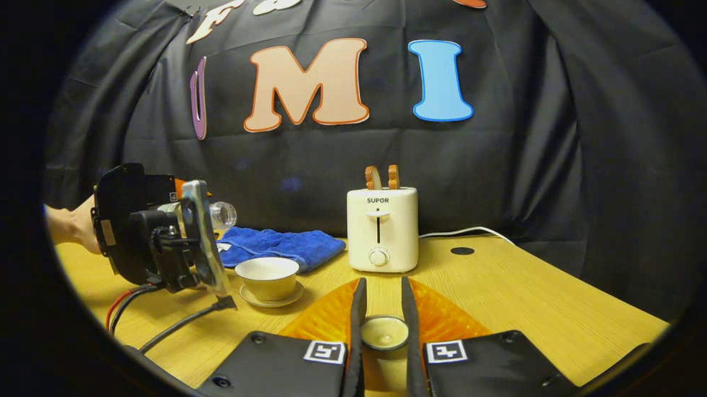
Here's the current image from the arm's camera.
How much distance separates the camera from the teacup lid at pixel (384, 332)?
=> That's 105 millimetres.
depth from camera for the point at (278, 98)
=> 593 millimetres.
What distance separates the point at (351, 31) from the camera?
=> Approximately 534 millimetres.
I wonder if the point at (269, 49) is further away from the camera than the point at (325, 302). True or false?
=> true
